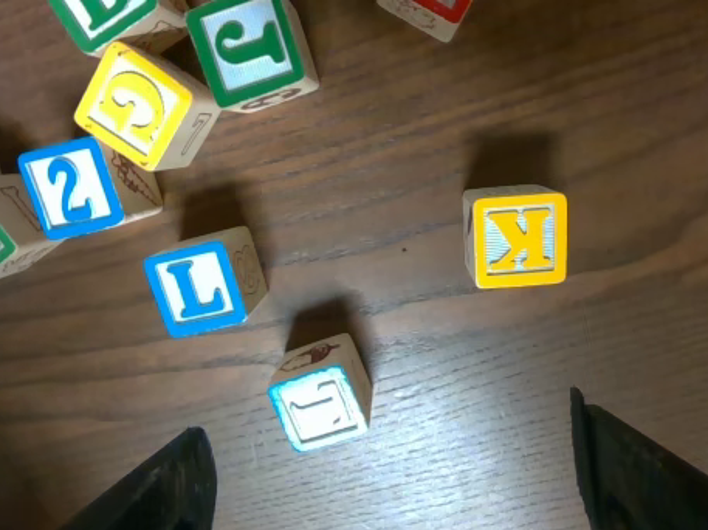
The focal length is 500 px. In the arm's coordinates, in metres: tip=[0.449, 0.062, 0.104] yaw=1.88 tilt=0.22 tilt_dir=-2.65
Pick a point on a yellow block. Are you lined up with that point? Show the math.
Yellow block: pixel (134, 106)
Spot straight below the gripper: (391, 306)
Error right in the picture ~ -0.081 m
Error up in the picture ~ 0.074 m
Picture right, in the arm's axes = (cos(yaw), sin(yaw)) = (cos(1.88), sin(1.88)) = (-0.304, 0.953)
Picture up, in the arm's axes = (-sin(yaw), cos(yaw)) = (-0.953, -0.304)
Move = error right * picture right + error up * picture up = -0.081 * (-0.304, 0.953) + 0.074 * (-0.953, -0.304) = (-0.046, -0.100) m
Target = tip + move = (0.449, 0.062) + (-0.046, -0.100) = (0.403, -0.038) m
Length of the move = sqrt((-0.046)**2 + (-0.100)**2) = 0.110 m
Lined up (within 0.02 m)? 0.110 >= 0.02, so no
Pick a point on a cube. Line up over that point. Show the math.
Cube: pixel (513, 214)
Spot straight below the gripper: (391, 306)
Error right in the picture ~ 0.039 m
Error up in the picture ~ 0.040 m
Picture right, in the arm's axes = (cos(yaw), sin(yaw)) = (cos(1.88), sin(1.88)) = (-0.304, 0.953)
Picture up, in the arm's axes = (-sin(yaw), cos(yaw)) = (-0.953, -0.304)
Move = error right * picture right + error up * picture up = 0.039 * (-0.304, 0.953) + 0.040 * (-0.953, -0.304) = (-0.050, 0.025) m
Target = tip + move = (0.449, 0.062) + (-0.050, 0.025) = (0.399, 0.087) m
Length of the move = sqrt((-0.050)**2 + 0.025**2) = 0.056 m
Lined up before the move (within 0.02 m)? 0.056 >= 0.02, so no
